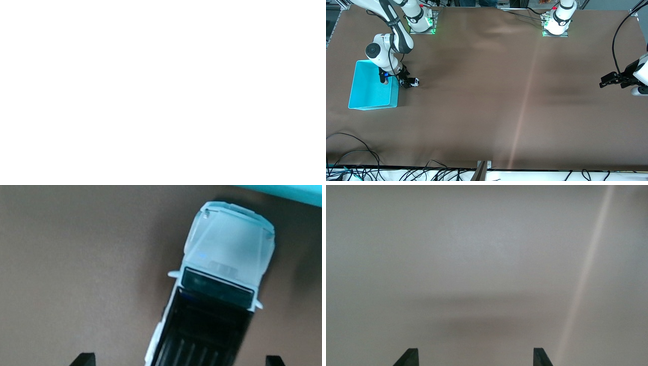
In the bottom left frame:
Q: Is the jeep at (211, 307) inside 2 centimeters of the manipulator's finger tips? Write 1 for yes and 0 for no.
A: 0
